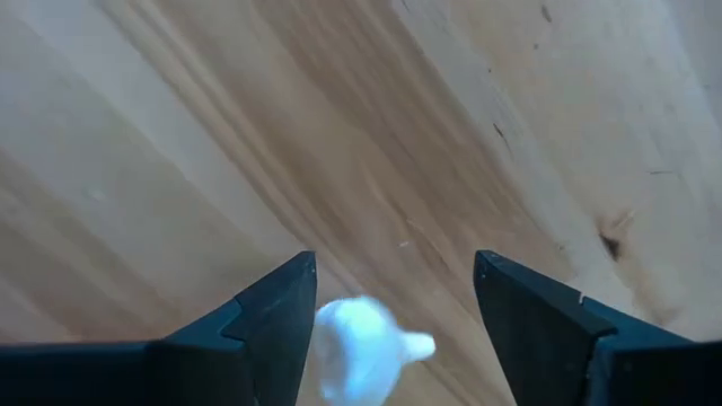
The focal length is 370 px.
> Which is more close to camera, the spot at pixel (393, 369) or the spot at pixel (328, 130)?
The spot at pixel (328, 130)
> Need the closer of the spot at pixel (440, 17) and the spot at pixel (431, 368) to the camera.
The spot at pixel (440, 17)
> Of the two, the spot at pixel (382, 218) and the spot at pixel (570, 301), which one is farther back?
The spot at pixel (382, 218)
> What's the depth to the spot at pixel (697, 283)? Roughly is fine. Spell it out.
Thirteen centimetres
